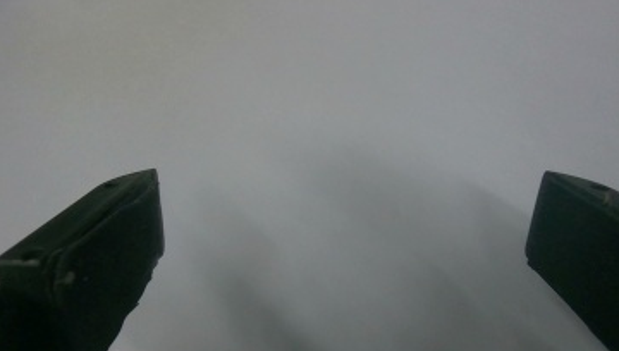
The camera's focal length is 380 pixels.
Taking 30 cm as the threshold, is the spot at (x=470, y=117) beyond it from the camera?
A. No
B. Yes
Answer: A.
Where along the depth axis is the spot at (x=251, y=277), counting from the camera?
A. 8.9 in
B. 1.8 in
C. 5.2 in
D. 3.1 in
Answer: C.
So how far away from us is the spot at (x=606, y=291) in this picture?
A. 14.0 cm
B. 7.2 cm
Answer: B.
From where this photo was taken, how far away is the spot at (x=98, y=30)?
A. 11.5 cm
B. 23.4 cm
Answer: B.
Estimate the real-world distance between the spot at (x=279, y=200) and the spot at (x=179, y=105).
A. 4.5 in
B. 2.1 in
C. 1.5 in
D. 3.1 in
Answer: D.
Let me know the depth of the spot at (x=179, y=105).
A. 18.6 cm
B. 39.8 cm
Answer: A.
